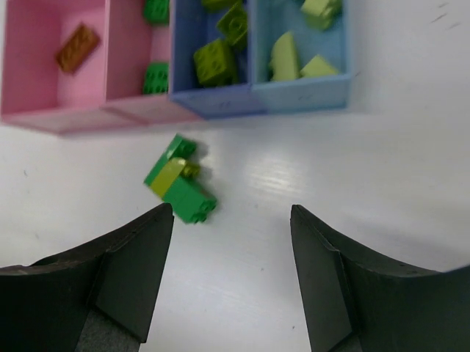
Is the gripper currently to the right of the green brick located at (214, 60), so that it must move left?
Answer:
yep
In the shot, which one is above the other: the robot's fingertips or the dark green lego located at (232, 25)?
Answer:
the dark green lego located at (232, 25)
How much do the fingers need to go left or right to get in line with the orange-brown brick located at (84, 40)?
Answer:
left by 198 millimetres
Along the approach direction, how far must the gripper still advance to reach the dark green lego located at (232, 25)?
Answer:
221 millimetres
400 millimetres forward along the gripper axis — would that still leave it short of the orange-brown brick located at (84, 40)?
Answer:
nope
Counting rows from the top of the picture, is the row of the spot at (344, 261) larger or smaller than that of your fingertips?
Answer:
larger
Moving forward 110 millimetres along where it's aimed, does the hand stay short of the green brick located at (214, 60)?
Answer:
yep
